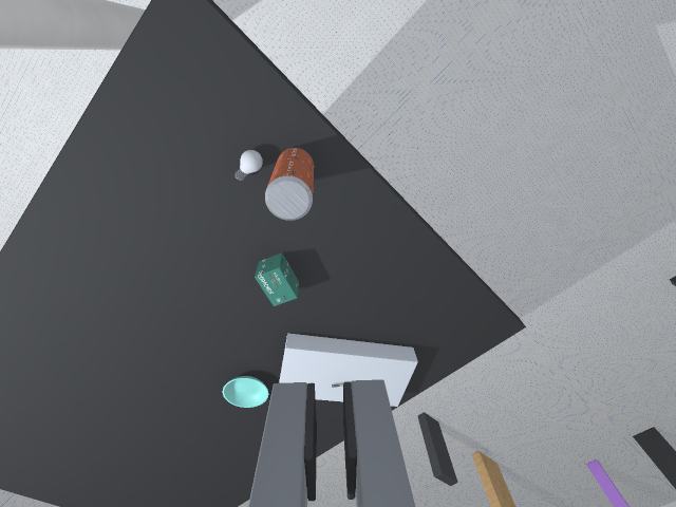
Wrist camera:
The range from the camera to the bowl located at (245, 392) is 74 centimeters.
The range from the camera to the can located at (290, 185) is 37 centimeters.
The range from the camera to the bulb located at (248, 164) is 46 centimeters.
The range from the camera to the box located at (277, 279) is 54 centimeters.
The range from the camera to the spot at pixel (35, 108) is 122 centimeters.
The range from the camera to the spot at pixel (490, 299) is 64 centimeters.
